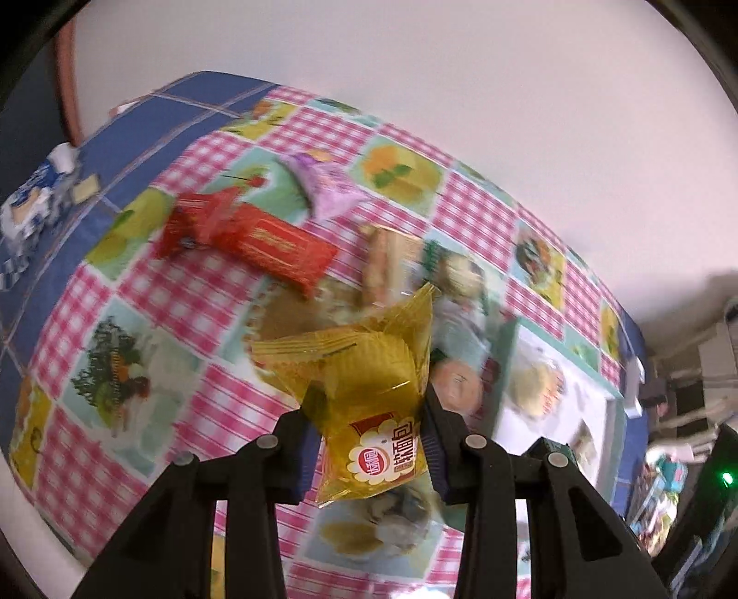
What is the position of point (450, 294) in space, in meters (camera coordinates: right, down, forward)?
(0.083, -0.022, 0.276)

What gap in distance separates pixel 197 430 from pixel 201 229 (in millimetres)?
151

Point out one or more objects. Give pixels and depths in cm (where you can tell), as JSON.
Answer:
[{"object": "red packet", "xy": [272, 244], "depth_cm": 23.7}, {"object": "tan bar", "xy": [383, 262], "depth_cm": 23.7}, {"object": "yellow bread packet", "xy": [365, 406], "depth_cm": 9.5}, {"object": "purple packet", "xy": [327, 188], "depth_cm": 25.4}, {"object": "blue-white wrapper", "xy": [27, 207]}]

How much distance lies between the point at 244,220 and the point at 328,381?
0.688ft

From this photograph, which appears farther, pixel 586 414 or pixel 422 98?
pixel 422 98

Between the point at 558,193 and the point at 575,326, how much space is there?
0.216 meters

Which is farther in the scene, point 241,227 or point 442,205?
point 442,205

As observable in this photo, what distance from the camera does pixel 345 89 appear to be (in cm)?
34.6

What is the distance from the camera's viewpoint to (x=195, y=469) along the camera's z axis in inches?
2.38

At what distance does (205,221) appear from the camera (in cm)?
18.3

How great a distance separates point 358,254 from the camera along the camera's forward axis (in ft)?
0.902

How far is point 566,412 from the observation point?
11.24 inches

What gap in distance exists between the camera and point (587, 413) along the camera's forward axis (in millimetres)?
300

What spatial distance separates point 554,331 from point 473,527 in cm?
36.8

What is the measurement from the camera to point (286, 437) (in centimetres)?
8.0

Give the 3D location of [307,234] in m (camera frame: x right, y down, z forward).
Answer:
(-0.055, -0.075, 0.249)

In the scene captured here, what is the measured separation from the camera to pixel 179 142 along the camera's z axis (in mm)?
260

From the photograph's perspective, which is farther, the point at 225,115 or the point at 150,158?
the point at 225,115
